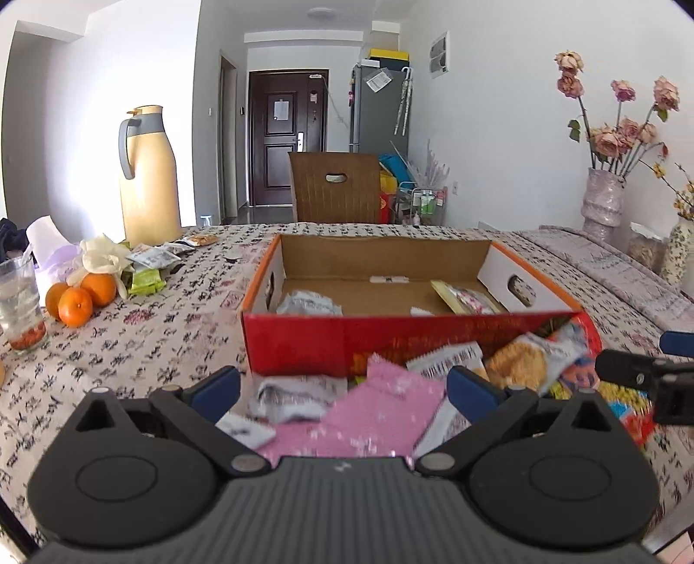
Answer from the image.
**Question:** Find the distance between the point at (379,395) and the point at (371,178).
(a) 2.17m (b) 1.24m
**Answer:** (b) 1.24m

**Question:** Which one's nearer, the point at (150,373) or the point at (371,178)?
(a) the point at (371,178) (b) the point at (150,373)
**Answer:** (b) the point at (150,373)

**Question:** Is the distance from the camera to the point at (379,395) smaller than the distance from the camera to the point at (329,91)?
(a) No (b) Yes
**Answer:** (b) Yes

